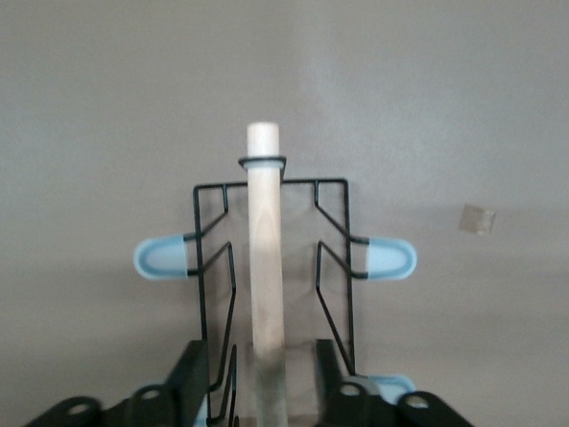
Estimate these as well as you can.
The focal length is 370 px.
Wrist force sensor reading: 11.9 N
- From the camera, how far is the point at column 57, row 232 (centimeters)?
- By my estimate, the point at column 57, row 232 is 32.7 cm from the camera.
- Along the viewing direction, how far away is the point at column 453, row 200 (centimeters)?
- Looking through the camera, the point at column 453, row 200 is about 32.5 cm away.
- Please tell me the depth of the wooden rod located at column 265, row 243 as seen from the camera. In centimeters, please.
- The distance between the lens and the wooden rod located at column 265, row 243 is 14.4 cm.
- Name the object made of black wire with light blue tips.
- It is a black wire rack with light blue coated ends.
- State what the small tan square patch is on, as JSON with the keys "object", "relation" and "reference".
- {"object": "small tan square patch", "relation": "on", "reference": "grey surface"}
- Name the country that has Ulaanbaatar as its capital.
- Ulaanbaatar is the capital of Mongolia.
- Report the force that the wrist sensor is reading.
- The wrist force sensor reads 11.9 N.
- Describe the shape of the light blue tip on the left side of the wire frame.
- A rounded, U-shaped loop
